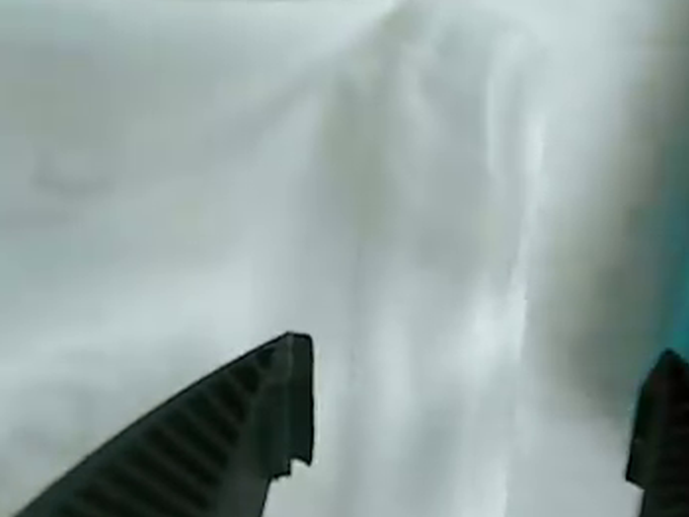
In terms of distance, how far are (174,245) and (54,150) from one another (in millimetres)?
26

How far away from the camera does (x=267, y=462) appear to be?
0.390ft

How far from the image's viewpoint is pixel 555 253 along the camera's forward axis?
0.156m

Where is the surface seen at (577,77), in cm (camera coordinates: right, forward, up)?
(3.9, 14.8, 3.0)

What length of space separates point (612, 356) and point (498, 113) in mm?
49

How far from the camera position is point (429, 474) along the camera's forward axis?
0.168m

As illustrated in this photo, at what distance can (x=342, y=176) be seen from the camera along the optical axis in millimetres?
155

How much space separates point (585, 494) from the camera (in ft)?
0.548

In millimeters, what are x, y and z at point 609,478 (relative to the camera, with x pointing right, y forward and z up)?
(49, 166, -41)

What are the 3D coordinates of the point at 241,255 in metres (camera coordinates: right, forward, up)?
(-0.018, 0.159, 0.001)

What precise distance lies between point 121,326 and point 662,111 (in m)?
0.102

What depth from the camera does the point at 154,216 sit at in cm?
15.8

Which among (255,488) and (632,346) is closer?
(255,488)

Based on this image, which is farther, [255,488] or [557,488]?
[557,488]

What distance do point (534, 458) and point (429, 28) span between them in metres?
0.081

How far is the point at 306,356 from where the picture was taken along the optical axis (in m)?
0.129

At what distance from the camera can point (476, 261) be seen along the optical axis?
0.157 metres

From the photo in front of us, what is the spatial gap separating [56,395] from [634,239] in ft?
0.357

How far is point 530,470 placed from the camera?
167 mm

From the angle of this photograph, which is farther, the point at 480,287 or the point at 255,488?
the point at 480,287

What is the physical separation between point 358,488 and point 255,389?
0.059m
